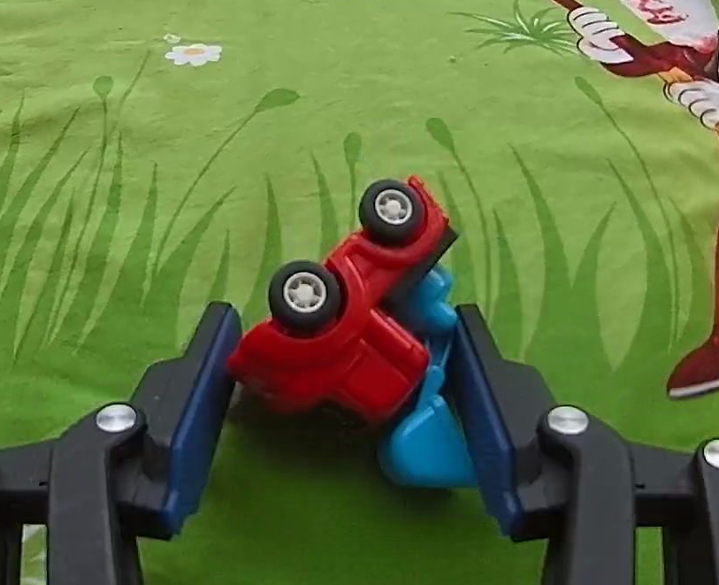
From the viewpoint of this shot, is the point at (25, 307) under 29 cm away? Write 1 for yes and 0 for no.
1
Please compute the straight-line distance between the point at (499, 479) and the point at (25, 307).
13.0 cm
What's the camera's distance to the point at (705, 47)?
18.5 cm
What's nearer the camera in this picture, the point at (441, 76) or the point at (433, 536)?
The point at (433, 536)
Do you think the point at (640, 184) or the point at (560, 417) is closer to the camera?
The point at (560, 417)
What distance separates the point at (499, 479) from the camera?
8.1 cm
